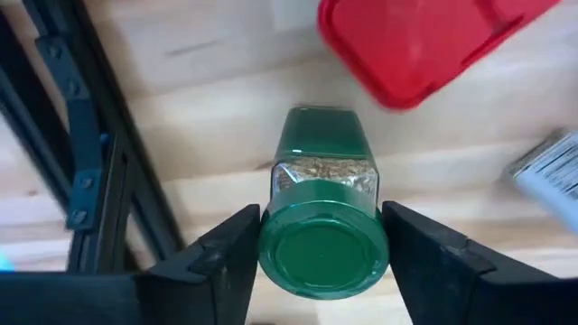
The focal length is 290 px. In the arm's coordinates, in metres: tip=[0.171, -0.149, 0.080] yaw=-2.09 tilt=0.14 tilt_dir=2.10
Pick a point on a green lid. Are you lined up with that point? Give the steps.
Green lid: at (322, 262)
Where the gripper would land: (318, 215)
Gap right in the image ≈ 0.001 m
Gap up in the image ≈ 0.000 m
Image right, in the arm's axes = (cos(yaw), sin(yaw)) = (cos(-2.09), sin(-2.09)) = (-0.496, -0.868)
Image up, in the arm's axes = (-sin(yaw), cos(yaw)) = (0.868, -0.496)
Move = gap right × image right + gap up × image up = 0.001 × (-0.496, -0.868) + 0.000 × (0.868, -0.496) = (0.000, -0.001) m
Target = tip + move = (0.171, -0.149) + (0.000, -0.001) = (0.171, -0.150) m
Distance to move = √(0.000² + (-0.001)²) = 0.001 m
Lined up (within 0.02 m)? 0.001 < 0.02, so yes
